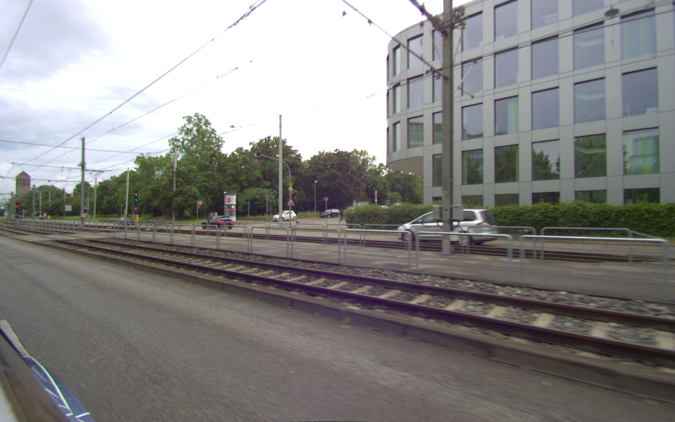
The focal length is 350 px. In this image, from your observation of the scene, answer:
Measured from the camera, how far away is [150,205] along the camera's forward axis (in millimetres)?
62226

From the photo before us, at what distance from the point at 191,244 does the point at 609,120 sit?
25355mm

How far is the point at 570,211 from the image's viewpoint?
58.4 feet

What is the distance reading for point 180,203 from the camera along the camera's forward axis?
54817mm

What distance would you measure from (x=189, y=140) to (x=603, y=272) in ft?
234

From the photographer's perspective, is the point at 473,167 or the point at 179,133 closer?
the point at 473,167

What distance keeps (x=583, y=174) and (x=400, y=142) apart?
14.0 metres

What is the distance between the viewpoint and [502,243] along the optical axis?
52.2ft

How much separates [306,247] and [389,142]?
24153mm

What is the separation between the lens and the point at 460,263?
28.8ft

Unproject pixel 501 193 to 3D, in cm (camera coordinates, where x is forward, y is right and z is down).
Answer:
(2617, 1262, -118)

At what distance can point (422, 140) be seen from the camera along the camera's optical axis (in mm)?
30889

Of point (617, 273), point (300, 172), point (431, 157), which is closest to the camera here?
point (617, 273)

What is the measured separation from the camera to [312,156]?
73471 mm

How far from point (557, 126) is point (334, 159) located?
48388mm

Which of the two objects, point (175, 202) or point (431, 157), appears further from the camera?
point (175, 202)

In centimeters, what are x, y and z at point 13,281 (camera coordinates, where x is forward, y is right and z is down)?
(770, -699, 152)

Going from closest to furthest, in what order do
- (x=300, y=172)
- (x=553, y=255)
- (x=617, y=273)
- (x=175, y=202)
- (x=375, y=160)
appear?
1. (x=617, y=273)
2. (x=553, y=255)
3. (x=175, y=202)
4. (x=300, y=172)
5. (x=375, y=160)

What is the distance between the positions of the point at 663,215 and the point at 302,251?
17526 millimetres

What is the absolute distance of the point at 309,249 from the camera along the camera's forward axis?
12619 millimetres

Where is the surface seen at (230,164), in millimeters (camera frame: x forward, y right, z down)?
(58740, -17000, -7330)

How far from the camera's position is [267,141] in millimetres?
68632
